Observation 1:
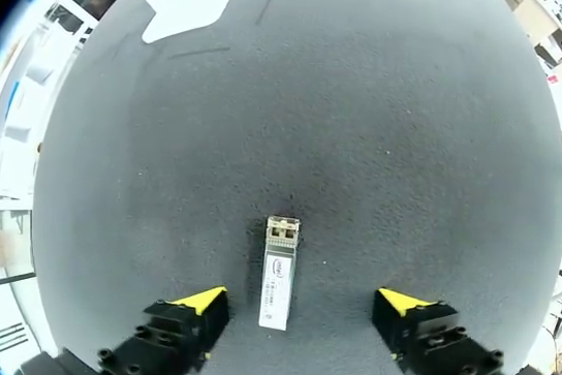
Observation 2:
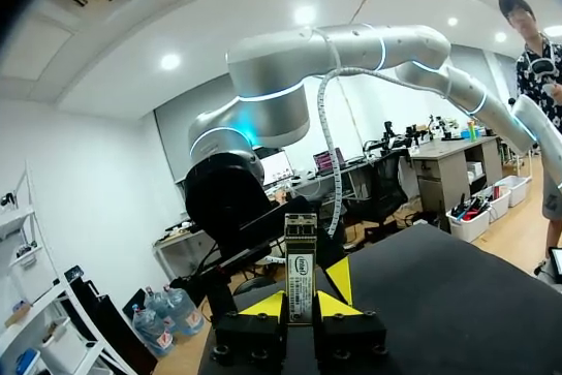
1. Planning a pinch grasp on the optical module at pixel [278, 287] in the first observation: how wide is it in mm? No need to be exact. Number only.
14
